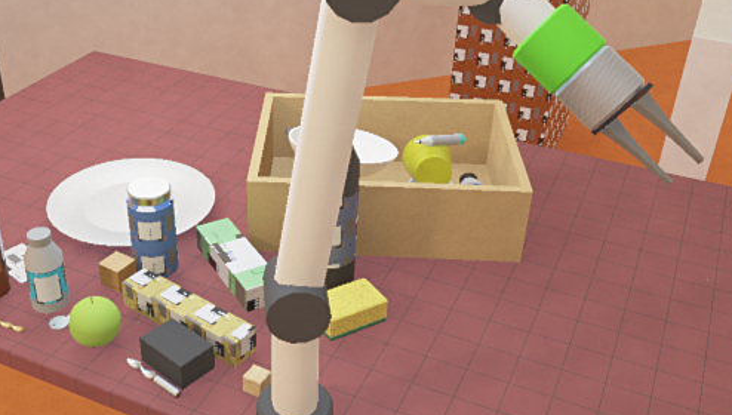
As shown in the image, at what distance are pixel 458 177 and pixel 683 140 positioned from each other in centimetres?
65.0

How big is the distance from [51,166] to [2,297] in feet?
1.22

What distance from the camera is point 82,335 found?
103.7 cm

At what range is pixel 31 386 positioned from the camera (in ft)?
7.35

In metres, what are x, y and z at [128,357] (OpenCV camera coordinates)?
(-0.298, 0.189, 1.057)

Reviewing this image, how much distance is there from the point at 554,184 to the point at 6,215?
0.90 m

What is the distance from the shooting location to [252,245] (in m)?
1.26

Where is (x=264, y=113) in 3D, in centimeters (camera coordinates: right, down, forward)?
(-16.5, -15.4, 139.1)

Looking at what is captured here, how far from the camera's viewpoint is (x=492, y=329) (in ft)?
3.76

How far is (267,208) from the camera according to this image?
1229mm

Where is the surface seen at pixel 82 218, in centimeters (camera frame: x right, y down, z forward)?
(-44.1, 1.7, 130.5)

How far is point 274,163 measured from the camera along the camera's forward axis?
4.886 feet

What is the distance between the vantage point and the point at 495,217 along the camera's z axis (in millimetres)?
1240

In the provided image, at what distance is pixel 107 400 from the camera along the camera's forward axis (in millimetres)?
1016

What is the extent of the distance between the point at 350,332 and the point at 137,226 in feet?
1.05

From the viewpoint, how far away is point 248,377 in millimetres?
1007
